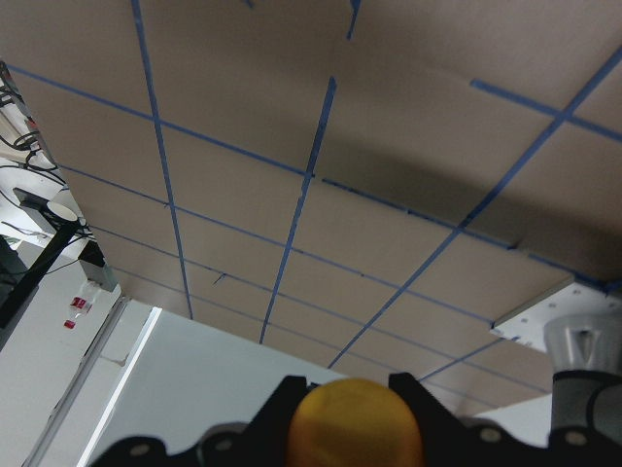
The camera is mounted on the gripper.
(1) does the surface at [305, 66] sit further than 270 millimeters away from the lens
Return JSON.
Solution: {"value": true}
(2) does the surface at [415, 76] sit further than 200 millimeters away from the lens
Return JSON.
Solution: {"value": true}
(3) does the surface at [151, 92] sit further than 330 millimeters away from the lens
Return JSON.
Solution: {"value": true}
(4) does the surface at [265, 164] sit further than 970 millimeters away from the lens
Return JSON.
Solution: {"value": false}
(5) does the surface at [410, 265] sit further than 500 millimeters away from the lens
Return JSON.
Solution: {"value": true}
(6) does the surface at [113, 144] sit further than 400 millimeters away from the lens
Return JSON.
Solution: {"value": true}
